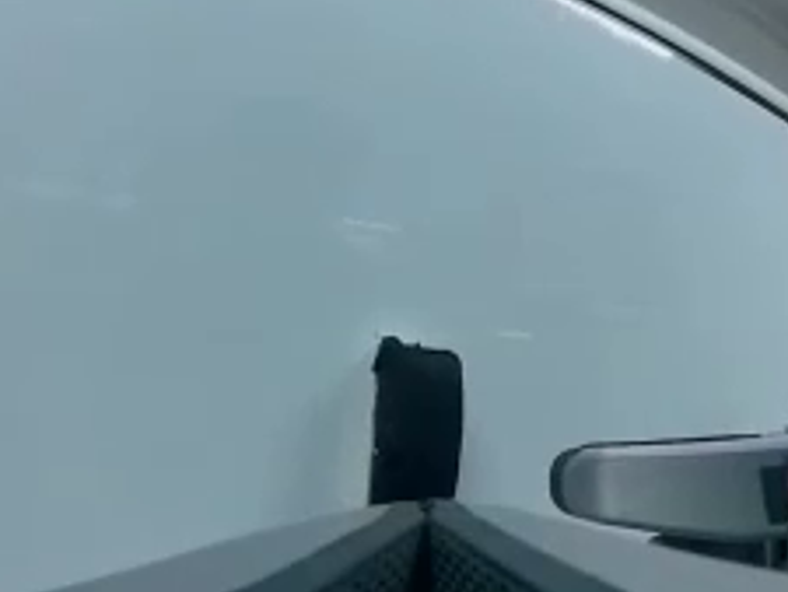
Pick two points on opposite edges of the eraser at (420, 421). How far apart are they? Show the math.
True size ≈ 5.6 cm
Edge pixels: (374, 420), (462, 423)
Size in the image = sqrt((462 - 374)^2 + (423 - 420)^2) = 88 px
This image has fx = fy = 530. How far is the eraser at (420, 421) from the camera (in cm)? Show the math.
Distance = focal length * true size / size in the image = 530 * 5.6 / 88 = 33.7 cm
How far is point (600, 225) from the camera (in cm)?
49.3
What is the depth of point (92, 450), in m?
0.25
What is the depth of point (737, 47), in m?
2.35
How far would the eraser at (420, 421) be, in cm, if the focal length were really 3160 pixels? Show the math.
Distance = focal length * true size / size in the image = 3160 * 5.6 / 88 = 201.1 cm
